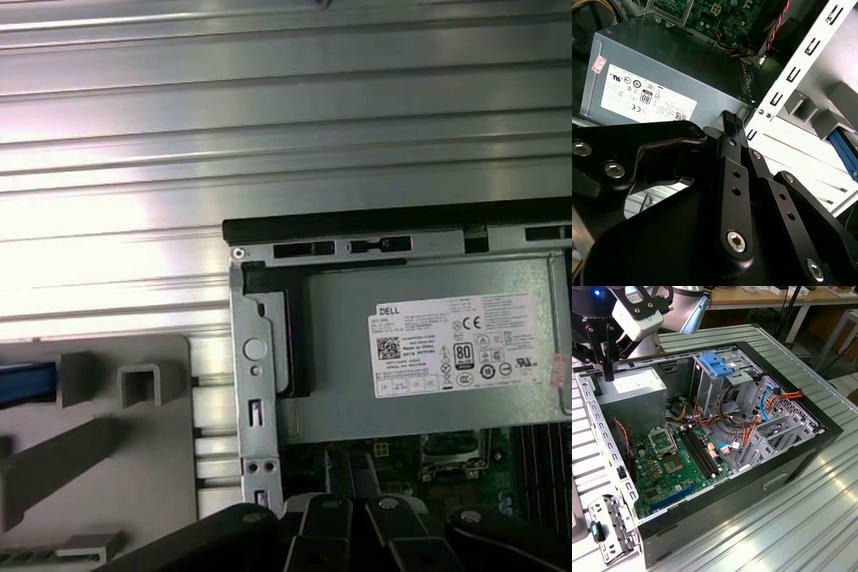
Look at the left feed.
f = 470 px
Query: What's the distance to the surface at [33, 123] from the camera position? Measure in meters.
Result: 0.398 meters
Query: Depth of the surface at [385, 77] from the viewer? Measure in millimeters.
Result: 383 millimeters
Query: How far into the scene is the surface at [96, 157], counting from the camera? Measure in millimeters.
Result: 393 millimeters
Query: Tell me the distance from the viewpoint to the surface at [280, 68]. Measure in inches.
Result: 15.3 inches
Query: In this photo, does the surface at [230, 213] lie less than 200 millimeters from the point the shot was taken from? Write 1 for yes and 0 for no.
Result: 0
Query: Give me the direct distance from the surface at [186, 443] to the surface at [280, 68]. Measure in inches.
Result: 12.2 inches
